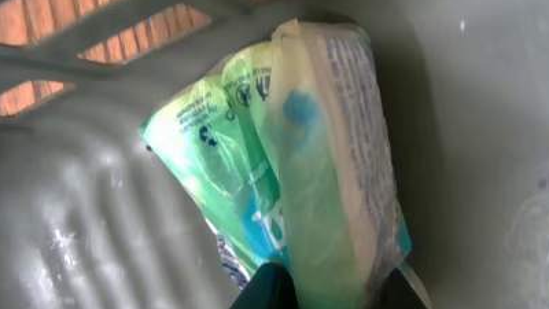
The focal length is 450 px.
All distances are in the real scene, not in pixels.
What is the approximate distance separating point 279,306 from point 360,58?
49mm

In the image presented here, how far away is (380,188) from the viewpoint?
86mm

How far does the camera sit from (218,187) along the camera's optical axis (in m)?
0.092

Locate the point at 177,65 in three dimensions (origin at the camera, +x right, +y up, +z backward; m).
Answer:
(-0.023, 0.022, -0.111)

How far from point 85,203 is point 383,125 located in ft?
0.294

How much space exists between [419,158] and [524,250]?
32mm

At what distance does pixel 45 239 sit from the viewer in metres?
0.140

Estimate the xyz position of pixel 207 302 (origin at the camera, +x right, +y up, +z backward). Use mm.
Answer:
(-18, -41, -128)

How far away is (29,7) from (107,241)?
77 mm

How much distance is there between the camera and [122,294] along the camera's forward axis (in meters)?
0.136

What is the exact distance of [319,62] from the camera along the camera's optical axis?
0.253 ft

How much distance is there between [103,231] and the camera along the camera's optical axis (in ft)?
0.443

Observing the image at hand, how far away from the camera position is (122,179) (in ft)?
0.426

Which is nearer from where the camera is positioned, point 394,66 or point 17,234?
point 394,66

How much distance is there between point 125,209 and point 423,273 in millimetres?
83

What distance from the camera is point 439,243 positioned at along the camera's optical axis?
104 mm

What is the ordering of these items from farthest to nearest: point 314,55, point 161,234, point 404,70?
point 161,234
point 404,70
point 314,55

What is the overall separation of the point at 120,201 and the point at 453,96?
94mm

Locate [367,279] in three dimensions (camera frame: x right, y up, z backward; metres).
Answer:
(0.017, -0.022, -0.079)

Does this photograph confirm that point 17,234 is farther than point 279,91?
Yes

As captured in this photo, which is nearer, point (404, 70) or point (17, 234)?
point (404, 70)

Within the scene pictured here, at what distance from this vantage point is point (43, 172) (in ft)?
0.436

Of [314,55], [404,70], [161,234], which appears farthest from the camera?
[161,234]
